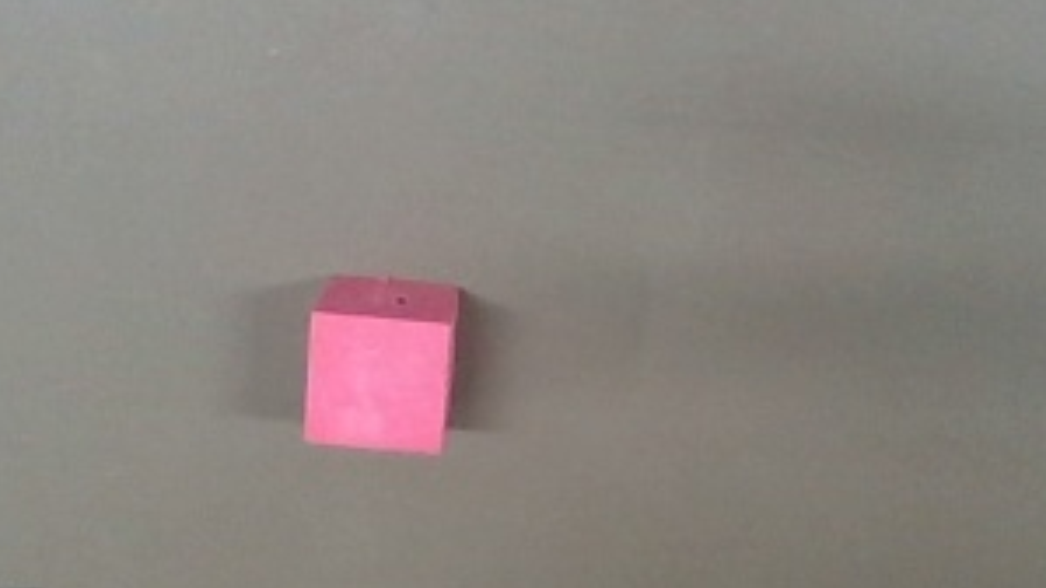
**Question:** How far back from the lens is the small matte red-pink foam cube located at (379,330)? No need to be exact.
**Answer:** 58 cm

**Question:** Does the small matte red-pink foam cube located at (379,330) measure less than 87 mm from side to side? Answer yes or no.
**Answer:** yes

